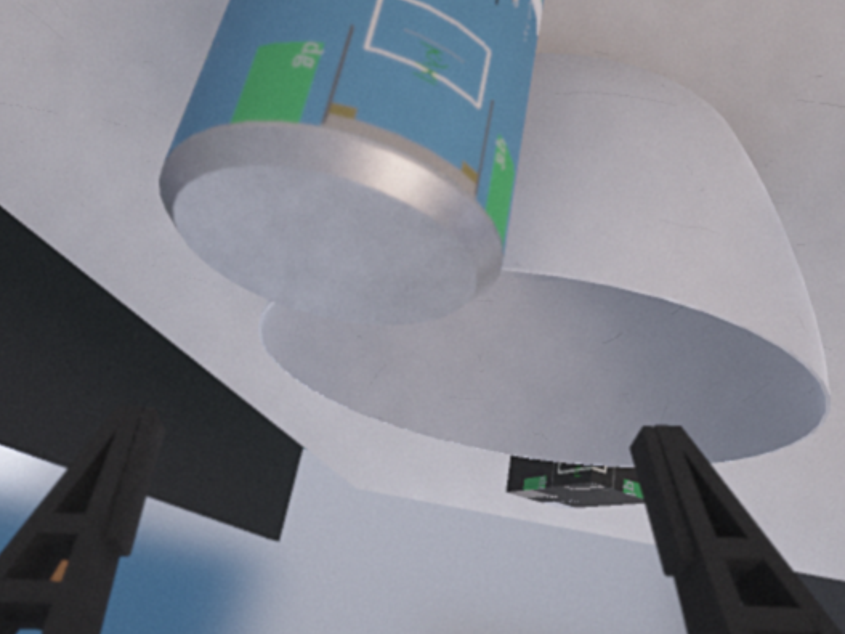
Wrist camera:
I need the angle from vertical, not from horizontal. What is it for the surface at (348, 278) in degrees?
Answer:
90
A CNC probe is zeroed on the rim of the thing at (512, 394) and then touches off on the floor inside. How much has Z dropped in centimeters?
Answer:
9.2
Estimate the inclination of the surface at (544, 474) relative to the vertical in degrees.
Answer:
0
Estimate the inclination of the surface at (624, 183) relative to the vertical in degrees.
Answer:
11
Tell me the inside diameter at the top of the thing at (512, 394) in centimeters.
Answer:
20.0
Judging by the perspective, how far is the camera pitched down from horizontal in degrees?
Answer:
23
